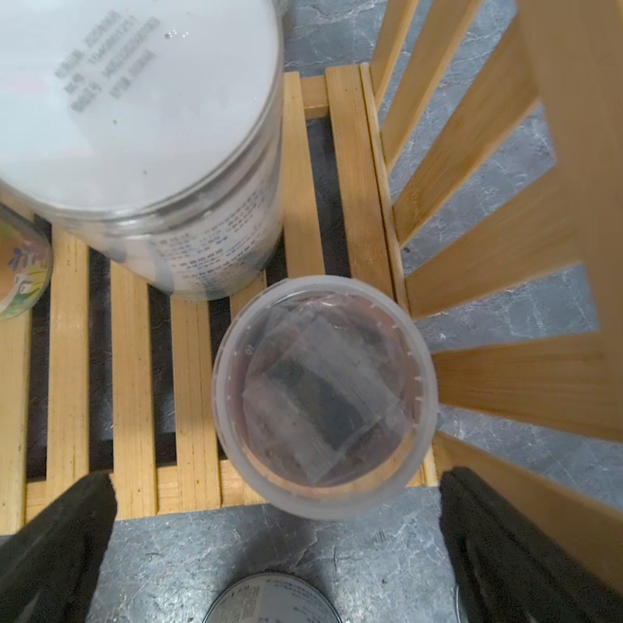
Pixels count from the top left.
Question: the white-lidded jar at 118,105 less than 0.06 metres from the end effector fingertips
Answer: no

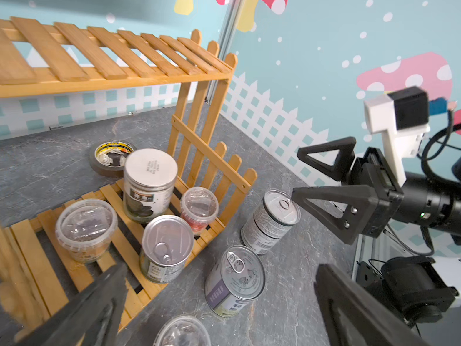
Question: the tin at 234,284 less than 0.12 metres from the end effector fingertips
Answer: no

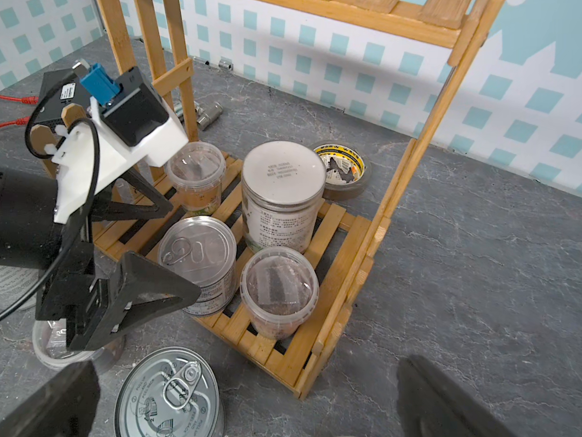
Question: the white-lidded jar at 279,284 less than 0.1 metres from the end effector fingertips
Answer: no

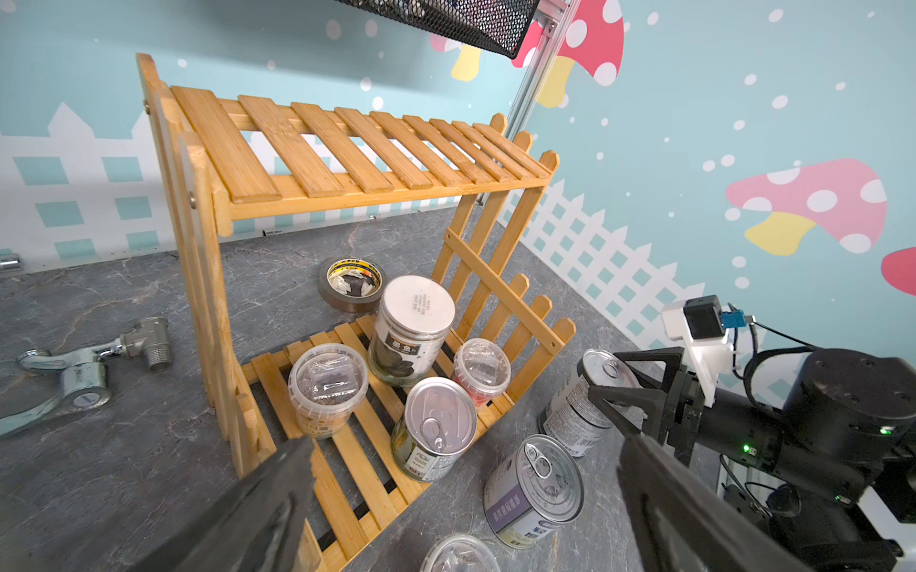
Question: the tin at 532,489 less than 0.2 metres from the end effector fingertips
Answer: no

